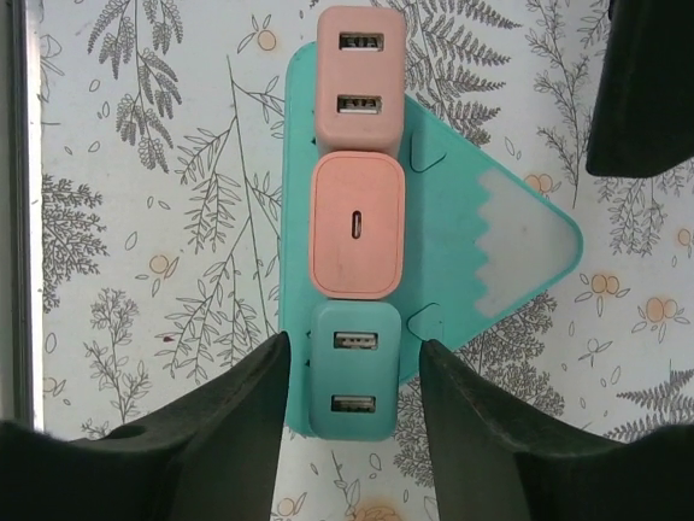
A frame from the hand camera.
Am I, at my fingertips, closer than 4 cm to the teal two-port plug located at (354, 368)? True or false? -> True
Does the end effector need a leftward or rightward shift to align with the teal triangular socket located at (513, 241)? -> right
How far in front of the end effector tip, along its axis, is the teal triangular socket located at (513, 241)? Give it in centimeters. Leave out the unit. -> 5.1
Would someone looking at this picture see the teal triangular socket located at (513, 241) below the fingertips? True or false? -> False
